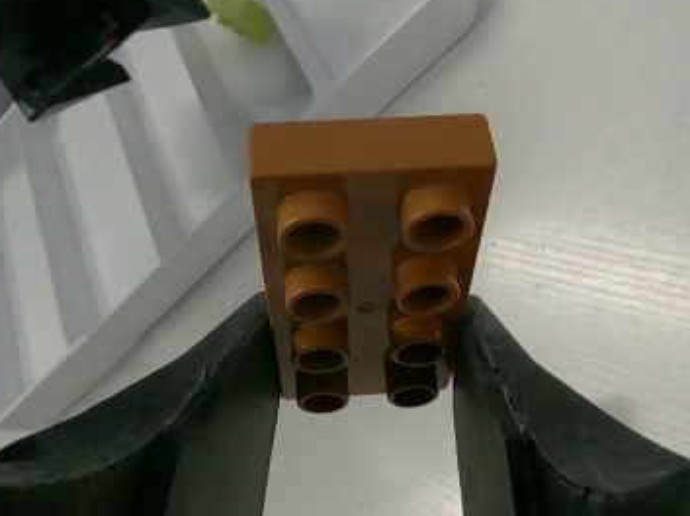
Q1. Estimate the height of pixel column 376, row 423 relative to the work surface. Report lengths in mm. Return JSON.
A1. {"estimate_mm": 0}

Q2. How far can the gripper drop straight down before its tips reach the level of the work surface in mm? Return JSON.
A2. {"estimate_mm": 235}

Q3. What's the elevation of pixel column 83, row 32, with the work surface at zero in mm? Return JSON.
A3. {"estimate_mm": 148}

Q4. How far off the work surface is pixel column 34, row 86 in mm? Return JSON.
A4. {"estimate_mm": 144}

